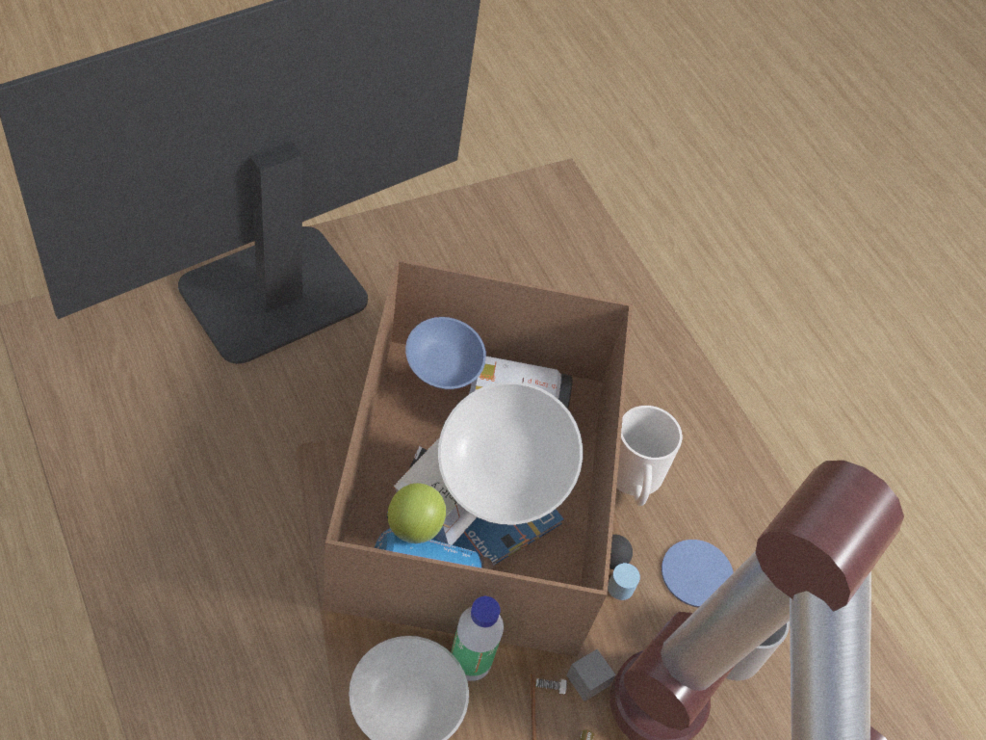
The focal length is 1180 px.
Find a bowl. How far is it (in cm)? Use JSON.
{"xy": [408, 691], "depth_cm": 132.7}
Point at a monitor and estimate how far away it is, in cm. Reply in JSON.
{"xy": [236, 156], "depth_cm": 137.8}
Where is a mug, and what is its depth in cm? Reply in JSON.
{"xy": [646, 440], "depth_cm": 154.7}
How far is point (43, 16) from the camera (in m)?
3.205
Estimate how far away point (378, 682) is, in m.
1.326
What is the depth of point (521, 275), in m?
1.707
